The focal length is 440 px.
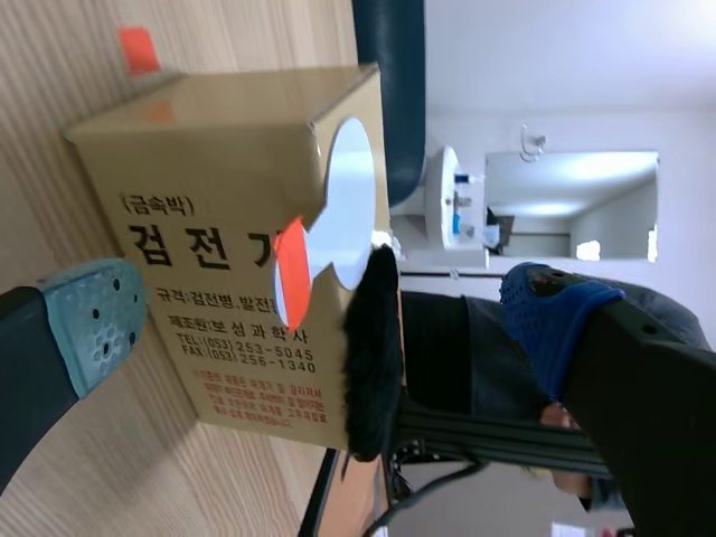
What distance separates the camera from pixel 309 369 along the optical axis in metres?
0.201

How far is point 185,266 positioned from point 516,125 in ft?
9.590

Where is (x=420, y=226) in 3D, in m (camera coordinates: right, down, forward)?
(0.338, -0.242, 2.683)

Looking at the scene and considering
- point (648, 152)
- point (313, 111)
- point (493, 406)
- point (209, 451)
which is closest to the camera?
point (313, 111)

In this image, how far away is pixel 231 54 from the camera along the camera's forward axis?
0.274 meters

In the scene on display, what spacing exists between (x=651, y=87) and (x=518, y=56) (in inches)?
31.08

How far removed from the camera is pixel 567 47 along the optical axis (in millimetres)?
1962

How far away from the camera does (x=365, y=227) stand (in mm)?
190

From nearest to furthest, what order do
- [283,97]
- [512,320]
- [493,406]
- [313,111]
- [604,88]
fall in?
[512,320] → [313,111] → [283,97] → [493,406] → [604,88]

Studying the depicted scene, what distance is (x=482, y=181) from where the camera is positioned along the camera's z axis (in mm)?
2812

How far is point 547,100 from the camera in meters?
2.515

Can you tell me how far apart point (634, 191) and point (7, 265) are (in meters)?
3.214

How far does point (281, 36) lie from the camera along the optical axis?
13.39 inches

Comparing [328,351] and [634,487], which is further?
[328,351]

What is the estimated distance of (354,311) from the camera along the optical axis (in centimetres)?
18.8

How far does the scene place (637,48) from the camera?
1919mm

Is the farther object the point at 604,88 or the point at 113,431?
the point at 604,88

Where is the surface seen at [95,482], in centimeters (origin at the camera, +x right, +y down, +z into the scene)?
(-11.8, 9.5, 18.9)

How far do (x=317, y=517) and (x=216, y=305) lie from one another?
0.361 m

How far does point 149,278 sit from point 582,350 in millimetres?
176

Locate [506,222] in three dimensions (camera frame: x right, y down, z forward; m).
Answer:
(1.042, -0.325, 3.222)

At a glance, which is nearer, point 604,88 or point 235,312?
point 235,312

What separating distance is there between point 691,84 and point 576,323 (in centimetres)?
281.9
